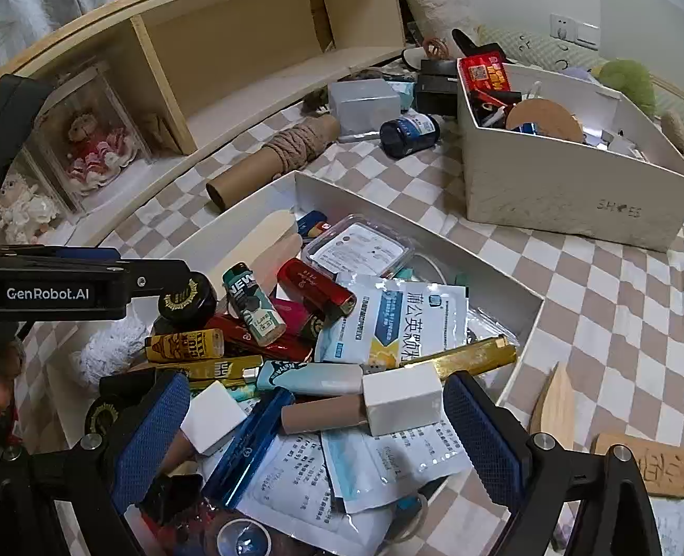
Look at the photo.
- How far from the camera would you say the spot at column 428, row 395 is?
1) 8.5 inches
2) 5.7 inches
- 2)
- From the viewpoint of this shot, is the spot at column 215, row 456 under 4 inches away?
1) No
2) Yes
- 1)
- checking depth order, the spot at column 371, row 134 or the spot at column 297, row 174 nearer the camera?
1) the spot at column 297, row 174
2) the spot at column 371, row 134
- 1)
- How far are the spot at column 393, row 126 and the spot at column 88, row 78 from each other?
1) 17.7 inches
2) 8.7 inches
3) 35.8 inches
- 1)
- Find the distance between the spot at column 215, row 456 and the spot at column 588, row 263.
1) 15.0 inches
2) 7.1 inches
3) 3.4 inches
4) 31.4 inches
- 1)
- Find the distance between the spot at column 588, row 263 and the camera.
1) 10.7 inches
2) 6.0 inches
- 1)
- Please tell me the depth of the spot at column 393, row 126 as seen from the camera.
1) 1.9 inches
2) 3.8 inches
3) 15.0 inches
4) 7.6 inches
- 3)
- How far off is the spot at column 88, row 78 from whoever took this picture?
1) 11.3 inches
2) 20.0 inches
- 1)
